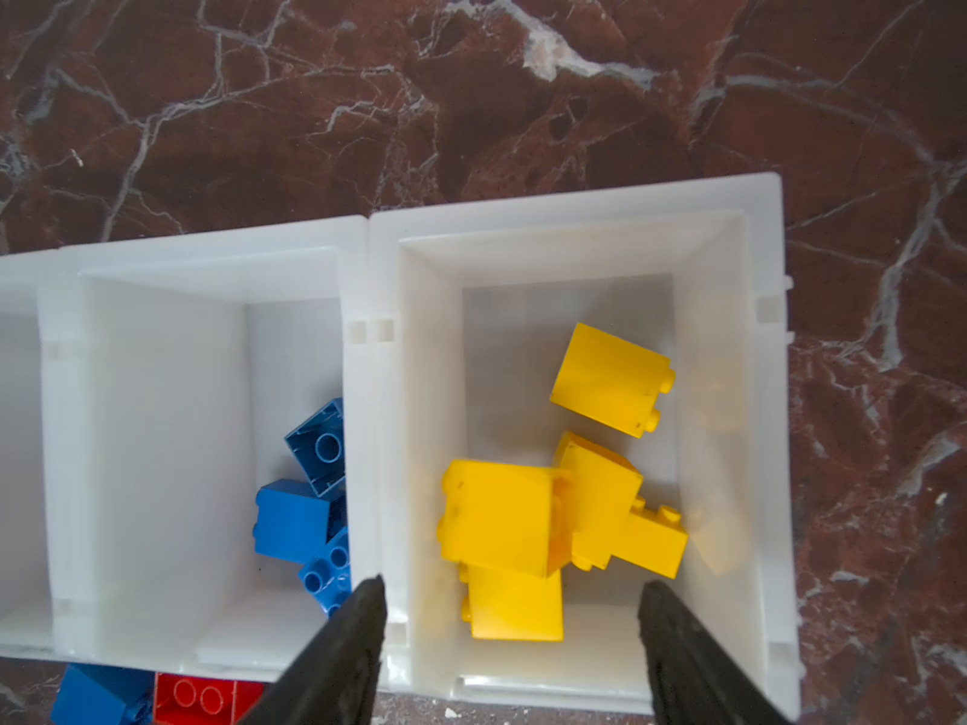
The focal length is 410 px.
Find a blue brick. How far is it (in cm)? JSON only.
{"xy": [105, 696], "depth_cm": 20.7}
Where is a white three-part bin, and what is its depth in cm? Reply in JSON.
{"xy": [137, 364], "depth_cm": 16.2}
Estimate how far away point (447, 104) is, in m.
0.206
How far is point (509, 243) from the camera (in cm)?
12.8
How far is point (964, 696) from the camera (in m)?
0.173
